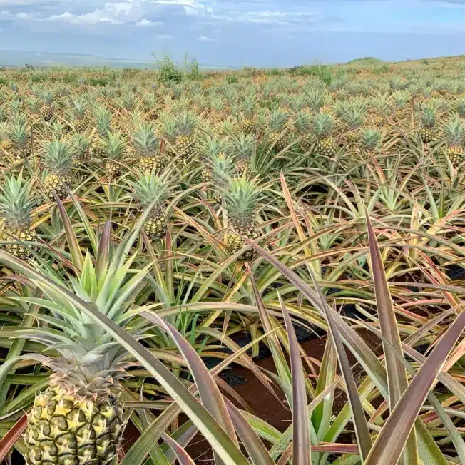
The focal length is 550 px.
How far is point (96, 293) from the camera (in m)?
0.813
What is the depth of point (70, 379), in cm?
75.7
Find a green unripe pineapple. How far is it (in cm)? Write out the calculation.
Pixel: (16, 215)
Edge pixels: (13, 177), (21, 258)
Apparent size = √((21 - 13)² + (258 - 177)²) = 81 px
True size ≈ 25.1 cm
Distance from the camera = focal length · true size / apparent size = 550 · 25.1 / 81 = 170.4 cm
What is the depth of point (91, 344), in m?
0.776
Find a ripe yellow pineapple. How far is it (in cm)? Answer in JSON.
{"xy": [80, 379], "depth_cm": 76.1}
